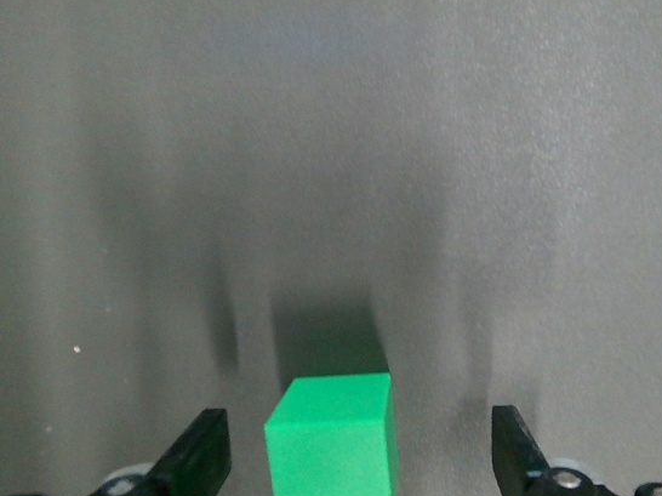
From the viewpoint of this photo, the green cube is 13 cm away.
